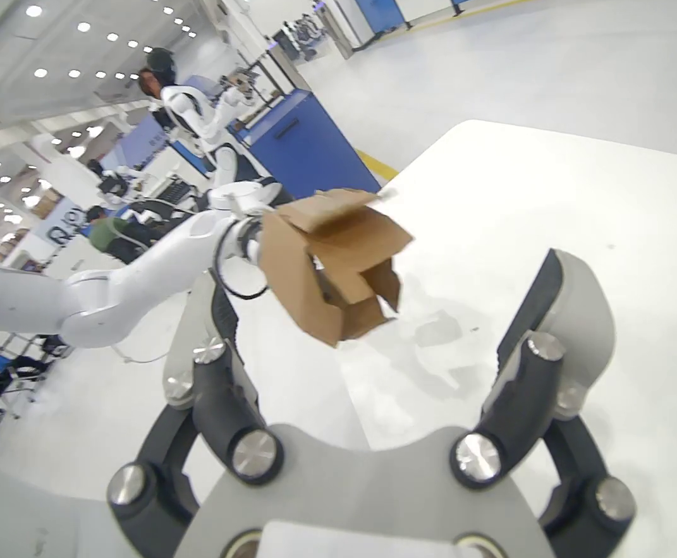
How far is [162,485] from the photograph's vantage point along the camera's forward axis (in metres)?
0.073

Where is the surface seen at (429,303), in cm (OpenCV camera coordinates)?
(15.4, 4.0, 48.9)

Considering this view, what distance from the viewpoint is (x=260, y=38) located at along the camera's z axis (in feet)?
17.471

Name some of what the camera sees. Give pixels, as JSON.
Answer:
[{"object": "carton", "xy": [329, 272]}]

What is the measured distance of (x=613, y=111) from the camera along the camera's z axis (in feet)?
4.261

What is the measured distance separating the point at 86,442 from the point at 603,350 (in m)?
3.210

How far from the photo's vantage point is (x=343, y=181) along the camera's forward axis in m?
1.609

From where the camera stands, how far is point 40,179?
4.652m

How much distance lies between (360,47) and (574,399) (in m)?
7.000

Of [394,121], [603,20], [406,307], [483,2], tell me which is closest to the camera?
[406,307]

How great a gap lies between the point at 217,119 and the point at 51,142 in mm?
4673

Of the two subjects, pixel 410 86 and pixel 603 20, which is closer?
pixel 603 20

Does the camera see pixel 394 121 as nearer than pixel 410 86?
Yes

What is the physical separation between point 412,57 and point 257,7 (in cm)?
392.8

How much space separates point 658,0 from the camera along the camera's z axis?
1527 mm

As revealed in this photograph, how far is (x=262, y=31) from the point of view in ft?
18.480

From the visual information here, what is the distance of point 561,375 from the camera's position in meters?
0.070

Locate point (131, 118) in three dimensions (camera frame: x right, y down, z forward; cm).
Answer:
(-387.5, -299.5, 552.8)
